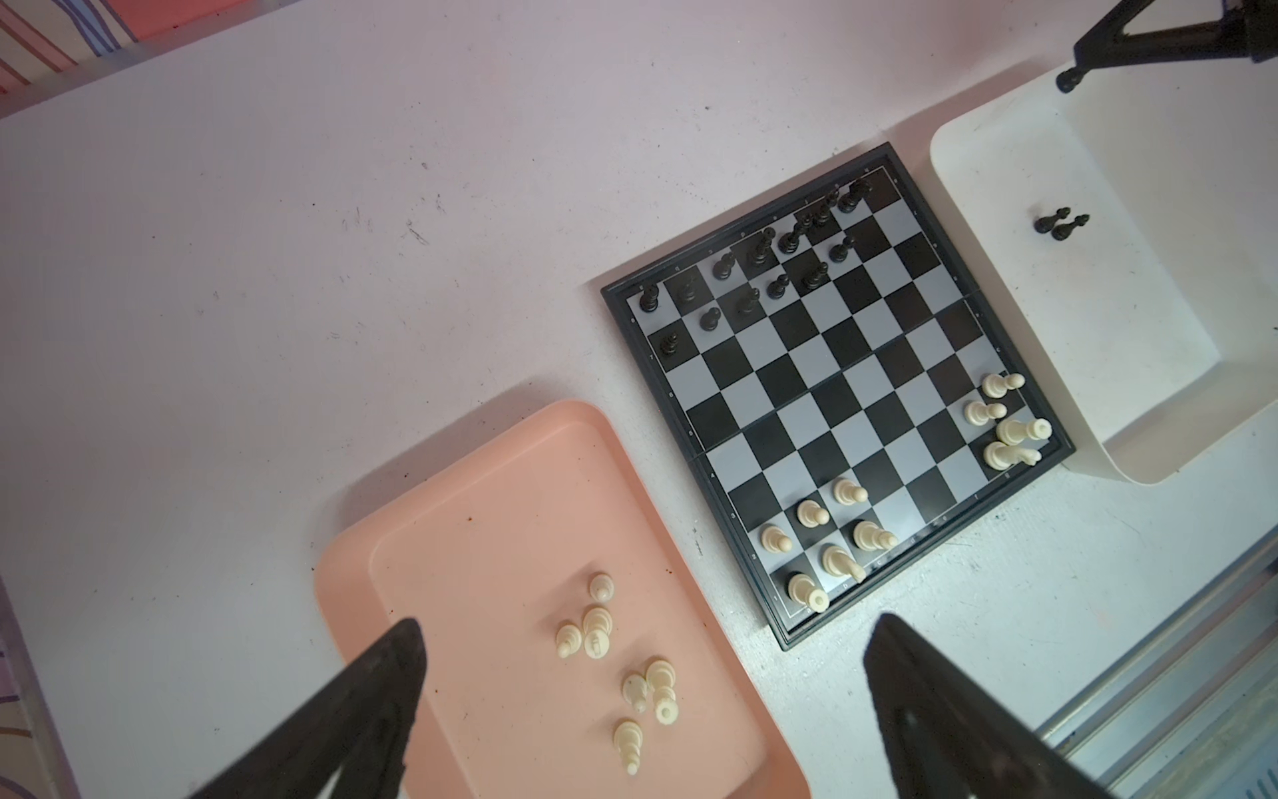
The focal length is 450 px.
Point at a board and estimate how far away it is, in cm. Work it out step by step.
Location: (827, 384)
Edge pixels: (691, 470), (993, 314)
Size in pixels = sqrt((993 - 691)**2 + (470 - 314)**2) = 340 px
Actual size ~ 24.5 cm
Depth = focal length * actual size / size in pixels = 450 * 24.5 / 340 = 32.4 cm
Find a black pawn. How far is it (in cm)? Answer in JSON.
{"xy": [1045, 223], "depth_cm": 35.4}
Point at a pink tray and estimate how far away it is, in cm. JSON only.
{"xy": [481, 553], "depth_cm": 29.2}
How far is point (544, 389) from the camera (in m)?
0.314
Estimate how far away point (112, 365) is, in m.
0.297
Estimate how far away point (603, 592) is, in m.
0.285
